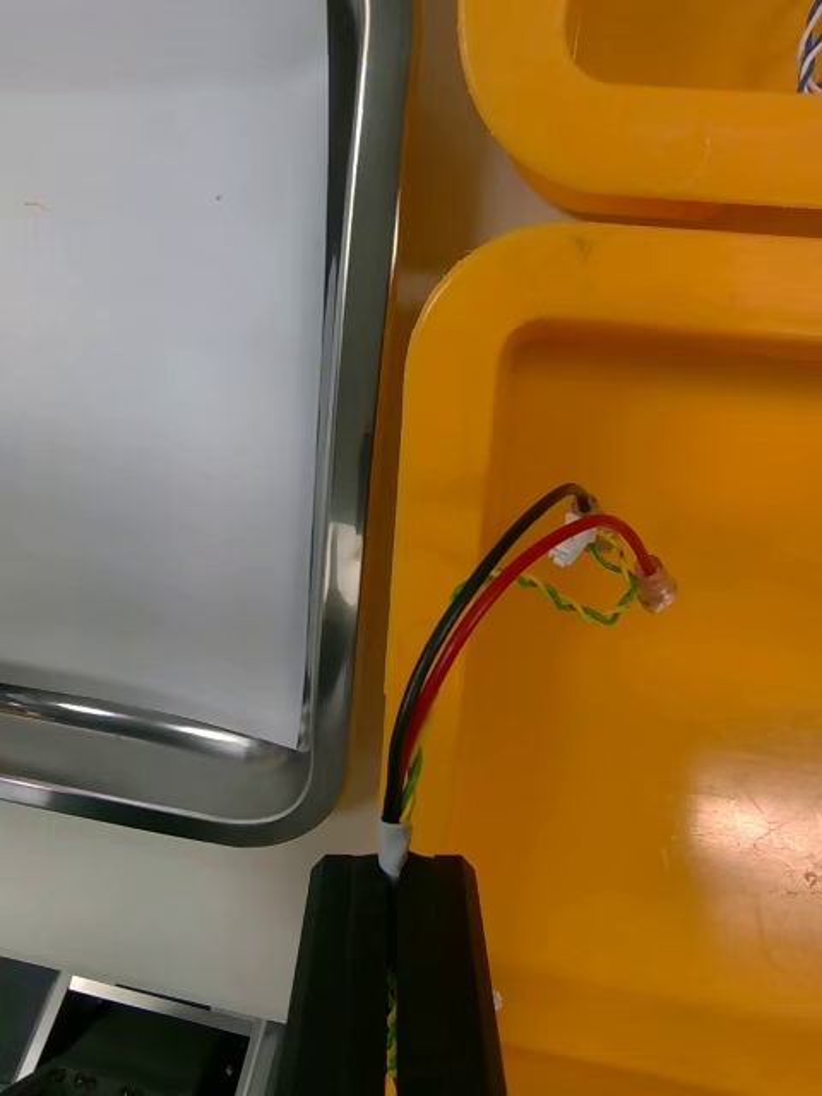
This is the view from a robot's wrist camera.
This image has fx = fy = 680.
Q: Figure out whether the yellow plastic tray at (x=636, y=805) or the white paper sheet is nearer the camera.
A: white paper sheet
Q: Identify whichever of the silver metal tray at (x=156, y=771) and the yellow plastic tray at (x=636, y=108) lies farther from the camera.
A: silver metal tray
